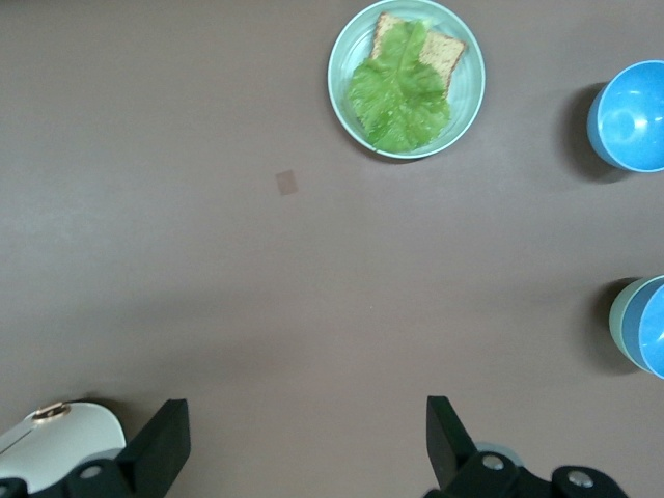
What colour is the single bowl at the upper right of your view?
The bowl at the upper right is blue.

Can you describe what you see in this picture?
A pale-green plate with a slice of bread and a lettuce leaf sits on a grey-brown surface, with bowls on the right, a partly visible white object at the lower left, and black gripper parts along the bottom edge.

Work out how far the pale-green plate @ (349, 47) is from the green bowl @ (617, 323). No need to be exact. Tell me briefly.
Around 500mm.

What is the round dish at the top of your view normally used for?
Serving food

